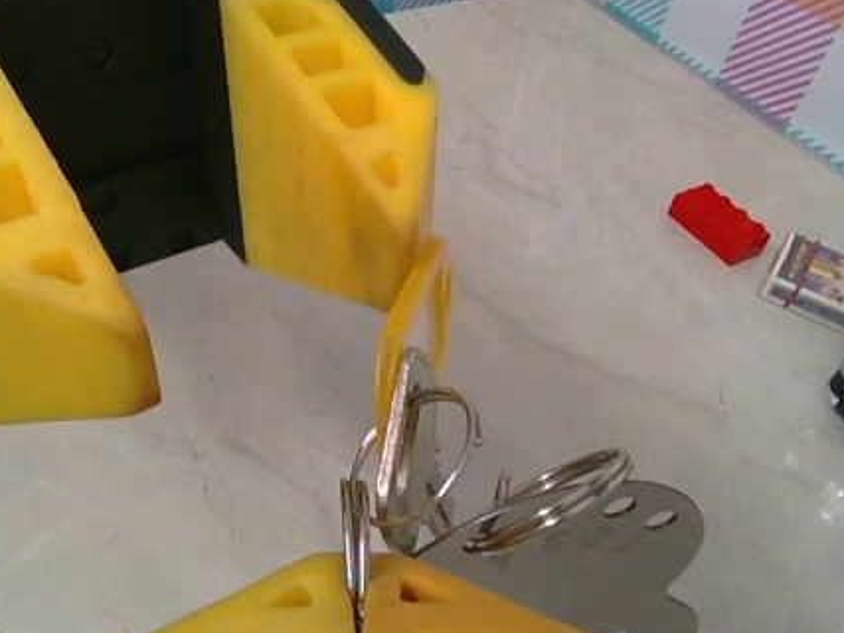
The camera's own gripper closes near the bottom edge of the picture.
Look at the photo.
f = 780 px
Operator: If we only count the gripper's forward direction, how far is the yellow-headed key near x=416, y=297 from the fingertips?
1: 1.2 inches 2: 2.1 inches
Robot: 1: 1.2 inches
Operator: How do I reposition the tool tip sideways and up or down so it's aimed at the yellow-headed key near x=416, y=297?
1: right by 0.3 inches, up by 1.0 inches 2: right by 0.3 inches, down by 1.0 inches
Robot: 1: right by 0.3 inches, up by 1.0 inches
